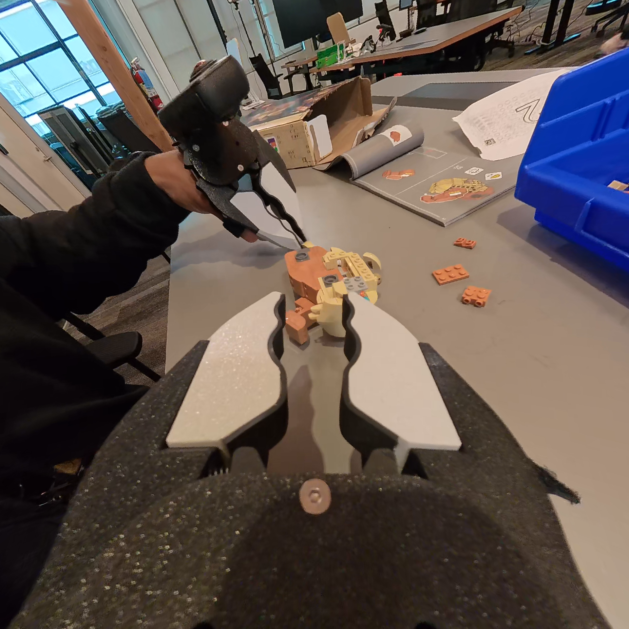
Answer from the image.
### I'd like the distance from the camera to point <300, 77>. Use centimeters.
I'd estimate 454.5cm.

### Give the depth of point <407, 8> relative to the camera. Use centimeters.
It's roughly 348.4cm from the lens.

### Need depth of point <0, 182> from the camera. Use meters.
Its depth is about 2.289m.

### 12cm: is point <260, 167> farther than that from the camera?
yes

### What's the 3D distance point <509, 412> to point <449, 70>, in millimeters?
Straight line: 3148mm.

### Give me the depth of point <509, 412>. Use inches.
The depth is 5.8in.

